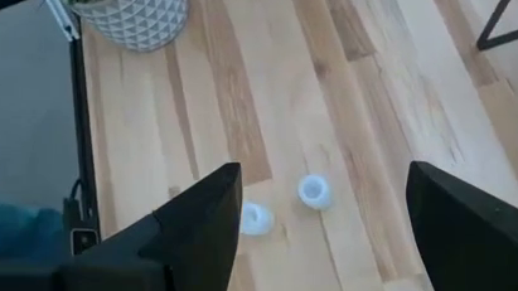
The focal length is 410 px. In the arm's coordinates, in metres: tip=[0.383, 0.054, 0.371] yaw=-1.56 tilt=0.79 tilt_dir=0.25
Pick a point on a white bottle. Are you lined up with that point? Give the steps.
White bottle: pixel (313, 188)
Spot straight below the gripper: (378, 258)
Error right in the picture: about -0.062 m
Error up in the picture: about 0.070 m
Picture right, in the arm's axes = (cos(yaw), sin(yaw)) = (cos(-1.56), sin(-1.56)) = (0.011, -1.000)
Picture up, in the arm's axes = (-sin(yaw), cos(yaw)) = (1.000, 0.011)
Move = error right * picture right + error up * picture up = -0.062 * (0.011, -1.000) + 0.070 * (1.000, 0.011) = (0.069, 0.063) m
Goal = tip + move = (0.383, 0.054) + (0.069, 0.063) = (0.452, 0.117) m
Distance to move = sqrt(0.069^2 + 0.063^2) = 0.093 m
Lined up (within 0.02 m)? 0.093 >= 0.02, so no
